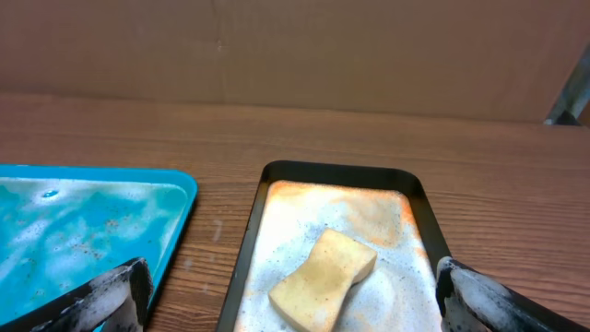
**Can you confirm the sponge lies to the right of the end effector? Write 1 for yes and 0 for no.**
1

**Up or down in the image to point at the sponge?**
down

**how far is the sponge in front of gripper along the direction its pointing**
0.098 m

